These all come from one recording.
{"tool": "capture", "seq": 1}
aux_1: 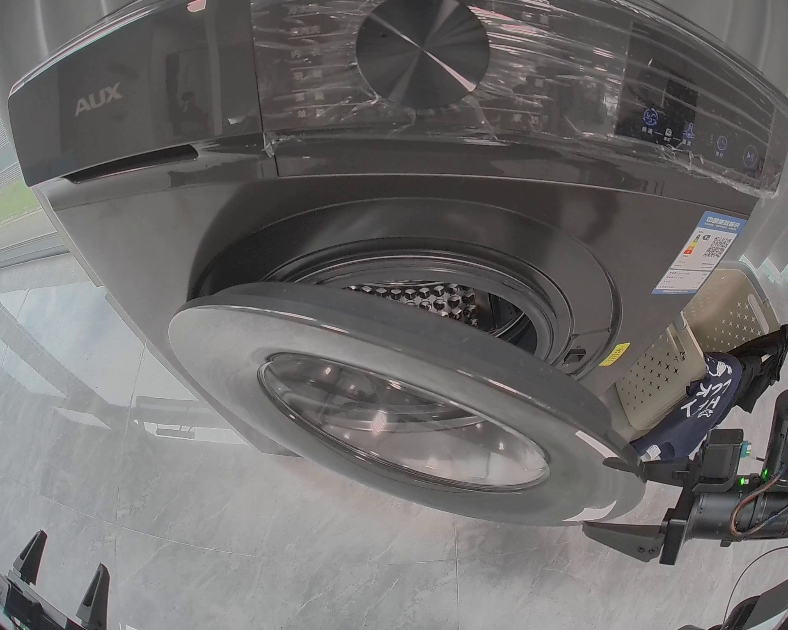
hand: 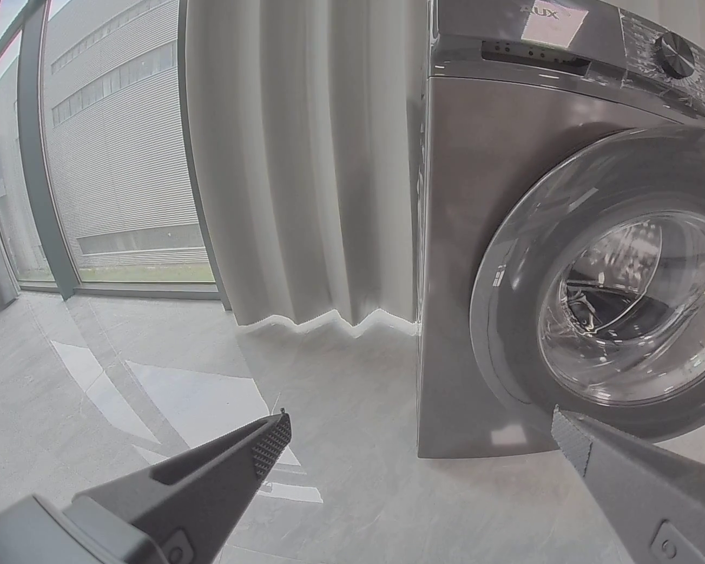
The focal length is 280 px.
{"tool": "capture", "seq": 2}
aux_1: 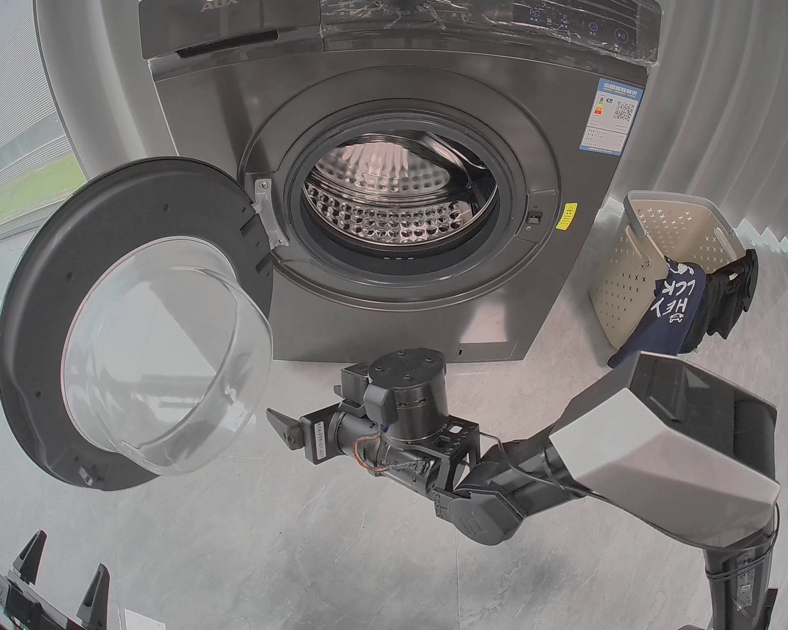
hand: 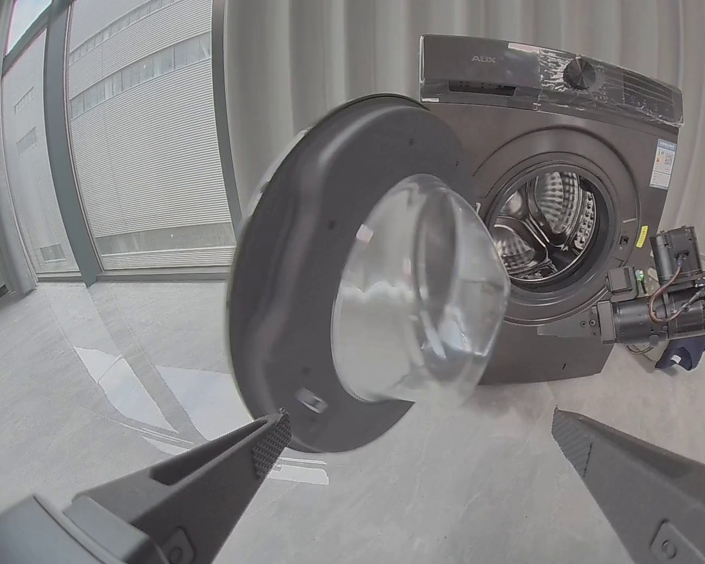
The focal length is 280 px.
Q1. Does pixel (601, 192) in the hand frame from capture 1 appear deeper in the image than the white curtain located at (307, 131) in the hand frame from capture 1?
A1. no

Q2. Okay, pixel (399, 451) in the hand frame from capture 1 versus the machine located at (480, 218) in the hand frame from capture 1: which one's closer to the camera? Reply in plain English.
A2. The machine located at (480, 218) in the hand frame from capture 1 is closer.

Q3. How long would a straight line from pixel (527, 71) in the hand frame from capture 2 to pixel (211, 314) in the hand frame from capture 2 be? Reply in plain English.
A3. Looks like 55 inches.

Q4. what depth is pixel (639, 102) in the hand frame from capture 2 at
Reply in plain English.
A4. Roughly 12 inches.

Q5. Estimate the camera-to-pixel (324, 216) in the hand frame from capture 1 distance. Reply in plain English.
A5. I'd estimate 35 inches.

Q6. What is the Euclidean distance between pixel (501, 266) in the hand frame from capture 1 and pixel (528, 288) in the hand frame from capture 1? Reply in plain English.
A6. About 2 inches apart.

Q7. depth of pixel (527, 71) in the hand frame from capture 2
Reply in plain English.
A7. 14 inches or so.

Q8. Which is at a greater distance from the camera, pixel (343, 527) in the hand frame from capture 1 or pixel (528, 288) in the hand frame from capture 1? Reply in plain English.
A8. The more distant is pixel (343, 527) in the hand frame from capture 1.

